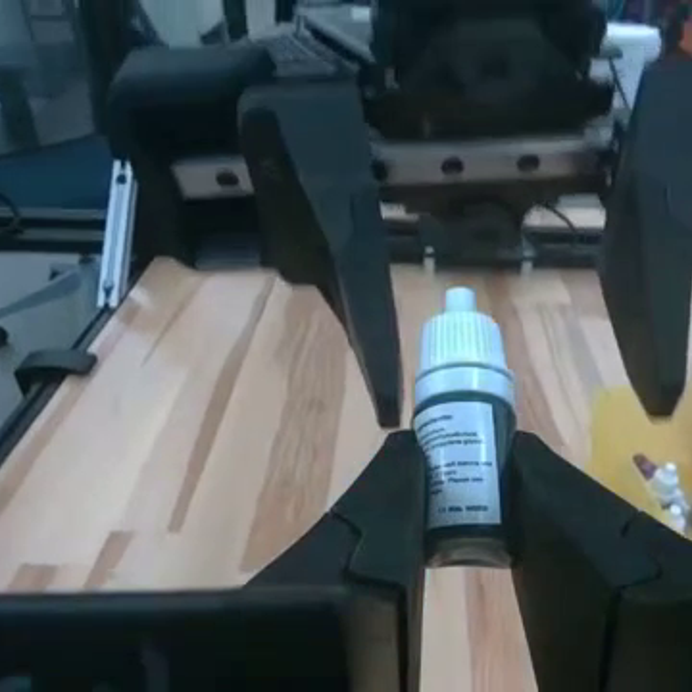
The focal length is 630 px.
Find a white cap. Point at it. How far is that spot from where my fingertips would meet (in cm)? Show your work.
Where the fingertips would meet: pixel (464, 456), depth ≈ 10.9 cm
White cap: pixel (462, 362), depth ≈ 11.0 cm
Forward = object depth - fingertip depth = 11.0 - 10.9 = 0.1 cm
Right of the fingertips ≈ 0.0 cm
Down from the fingertips ≈ -1.6 cm
Total distance = sqrt(forward^2 + right^2 + down^2) = sqrt(0.1^2 + 0.0^2 + (-1.6)^2) = 1.6 cm
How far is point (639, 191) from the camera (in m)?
0.14
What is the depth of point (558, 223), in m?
0.75
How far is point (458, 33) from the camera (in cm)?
15.4
